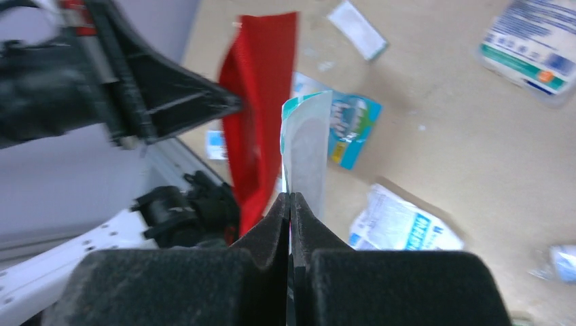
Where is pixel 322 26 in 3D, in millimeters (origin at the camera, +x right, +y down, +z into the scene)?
(41, -195, 405)

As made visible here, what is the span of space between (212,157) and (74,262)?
0.25 metres

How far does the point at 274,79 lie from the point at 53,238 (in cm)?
68.7

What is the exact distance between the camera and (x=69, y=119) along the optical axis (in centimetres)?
20.0

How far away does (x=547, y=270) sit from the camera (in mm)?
274

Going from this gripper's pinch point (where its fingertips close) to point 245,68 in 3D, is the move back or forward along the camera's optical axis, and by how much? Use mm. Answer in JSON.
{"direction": "forward", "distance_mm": 55}

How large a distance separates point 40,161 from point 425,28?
666 mm

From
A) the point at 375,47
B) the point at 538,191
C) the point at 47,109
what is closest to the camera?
the point at 47,109

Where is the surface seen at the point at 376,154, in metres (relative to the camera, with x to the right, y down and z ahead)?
(0.103, -0.017, 0.367)

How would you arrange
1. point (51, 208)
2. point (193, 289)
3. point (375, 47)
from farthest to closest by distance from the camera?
point (51, 208), point (375, 47), point (193, 289)

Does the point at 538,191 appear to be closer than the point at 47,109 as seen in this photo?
No

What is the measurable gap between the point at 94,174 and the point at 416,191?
644 mm

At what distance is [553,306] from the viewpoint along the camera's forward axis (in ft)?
0.89

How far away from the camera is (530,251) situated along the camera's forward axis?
0.28m

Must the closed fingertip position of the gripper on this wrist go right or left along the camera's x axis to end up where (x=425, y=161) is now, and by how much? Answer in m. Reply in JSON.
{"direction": "right", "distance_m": 0.151}

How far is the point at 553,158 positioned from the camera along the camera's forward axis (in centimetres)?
26.9

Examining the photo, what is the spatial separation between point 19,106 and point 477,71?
38.5cm

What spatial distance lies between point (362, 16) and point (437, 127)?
0.17 meters

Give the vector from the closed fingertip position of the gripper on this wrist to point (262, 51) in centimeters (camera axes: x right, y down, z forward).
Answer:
(-2.0, -9.7, 5.8)

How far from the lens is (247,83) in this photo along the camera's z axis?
0.21 meters

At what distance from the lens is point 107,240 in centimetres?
37.4

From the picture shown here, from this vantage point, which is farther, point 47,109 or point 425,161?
point 425,161

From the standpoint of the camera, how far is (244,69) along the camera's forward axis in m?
0.20

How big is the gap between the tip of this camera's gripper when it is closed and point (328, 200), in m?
0.27

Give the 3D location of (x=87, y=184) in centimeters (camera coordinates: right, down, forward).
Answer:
(-44.8, 3.6, 63.4)

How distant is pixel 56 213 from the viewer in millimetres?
618

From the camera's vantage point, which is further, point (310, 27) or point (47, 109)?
point (310, 27)
